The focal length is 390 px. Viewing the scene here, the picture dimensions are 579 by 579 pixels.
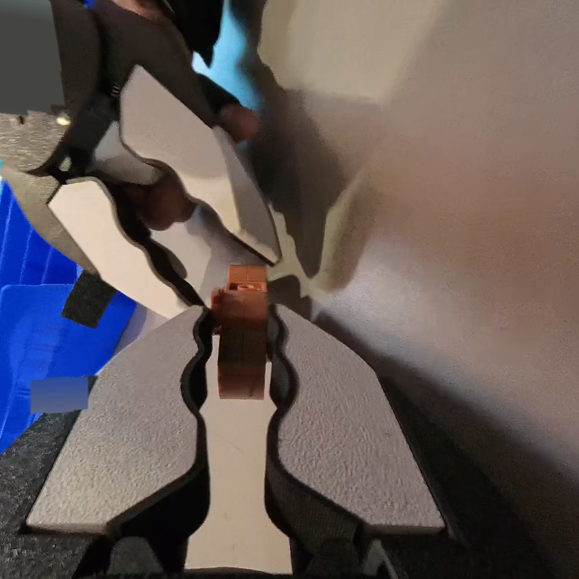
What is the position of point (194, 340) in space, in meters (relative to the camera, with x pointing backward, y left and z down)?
(-0.102, 0.027, 0.014)

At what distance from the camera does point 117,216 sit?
0.538 ft

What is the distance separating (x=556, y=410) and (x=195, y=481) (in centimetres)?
8.4

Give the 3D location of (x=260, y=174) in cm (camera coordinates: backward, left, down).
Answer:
(-22.0, 1.8, -6.0)

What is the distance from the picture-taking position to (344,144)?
0.174m

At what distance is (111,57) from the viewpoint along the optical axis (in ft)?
0.528

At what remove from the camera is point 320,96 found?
7.69 inches

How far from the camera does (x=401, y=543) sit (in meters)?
0.058

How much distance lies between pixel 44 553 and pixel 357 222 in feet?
0.460

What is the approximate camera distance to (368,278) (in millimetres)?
147

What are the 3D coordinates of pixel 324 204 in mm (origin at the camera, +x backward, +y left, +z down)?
(-175, -13, -34)

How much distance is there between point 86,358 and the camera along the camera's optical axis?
0.346 metres

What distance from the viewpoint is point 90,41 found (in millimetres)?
157

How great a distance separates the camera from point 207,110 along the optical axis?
0.509 feet

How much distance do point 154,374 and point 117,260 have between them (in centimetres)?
9.3

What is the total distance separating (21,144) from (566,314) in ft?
0.676
